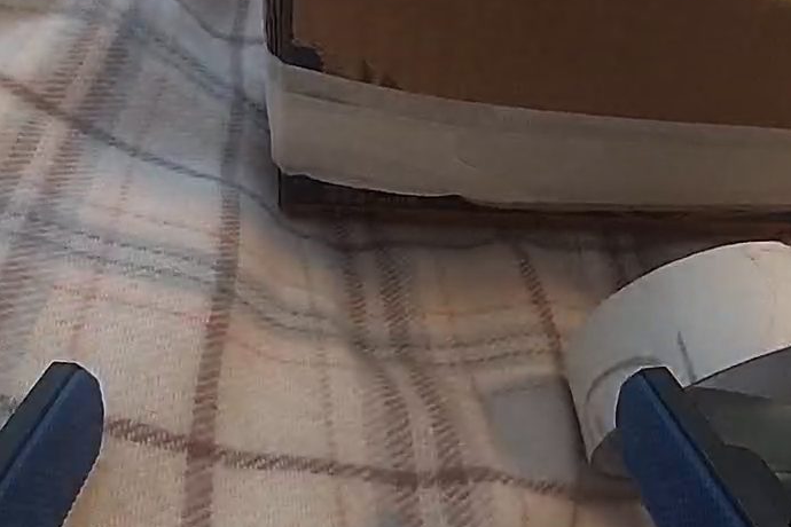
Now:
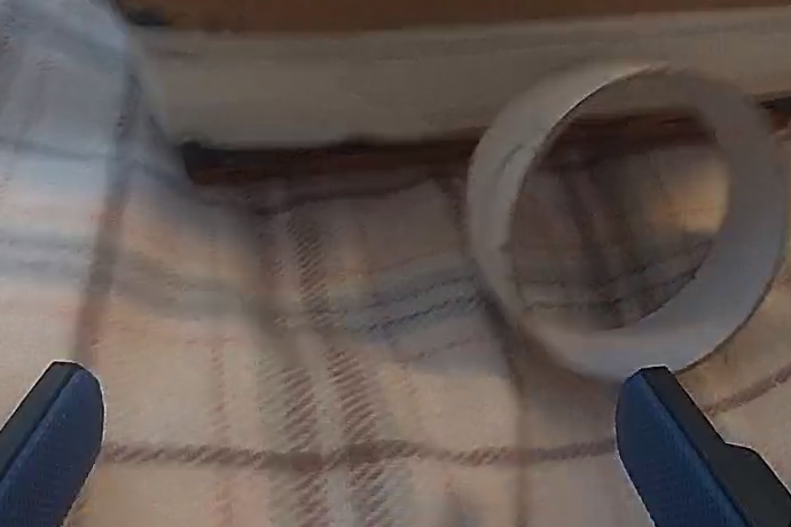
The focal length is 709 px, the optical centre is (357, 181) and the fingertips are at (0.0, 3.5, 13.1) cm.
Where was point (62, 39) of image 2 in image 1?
[176, 58]
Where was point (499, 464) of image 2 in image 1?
[561, 496]
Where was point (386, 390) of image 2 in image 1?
[469, 421]
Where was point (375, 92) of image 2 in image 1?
[478, 158]
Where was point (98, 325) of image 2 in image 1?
[223, 337]
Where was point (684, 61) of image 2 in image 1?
[734, 169]
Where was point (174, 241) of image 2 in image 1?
[276, 264]
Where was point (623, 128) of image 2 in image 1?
[669, 220]
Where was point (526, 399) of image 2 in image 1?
[584, 443]
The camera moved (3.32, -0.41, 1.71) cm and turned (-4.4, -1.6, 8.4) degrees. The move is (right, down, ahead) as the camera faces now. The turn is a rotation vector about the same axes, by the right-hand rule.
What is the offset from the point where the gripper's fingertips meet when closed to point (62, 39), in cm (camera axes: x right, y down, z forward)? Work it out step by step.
Same point in image 1: (176, 58)
Lens distortion: too large to triangulate
Estimated depth ≈ 21.0 cm
Right of the camera ≈ -9.5 cm
Down from the camera ≈ -4.6 cm
From the fingertips = (right, down, depth) - fingertips = (-9.5, -4.6, 21.0) - (0.0, 3.5, 13.1) = (-9.5, -8.1, 7.9) cm
Between the fingers? no
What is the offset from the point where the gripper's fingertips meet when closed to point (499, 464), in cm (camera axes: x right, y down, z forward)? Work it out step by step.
Same point in image 1: (561, 496)
Lens distortion: too large to triangulate
Estimated depth ≈ 15.0 cm
Right of the camera ≈ 3.2 cm
Down from the camera ≈ 6.4 cm
From the fingertips = (right, down, depth) - fingertips = (3.2, 6.4, 15.0) - (0.0, 3.5, 13.1) = (3.2, 2.9, 1.9) cm
Between the fingers? no
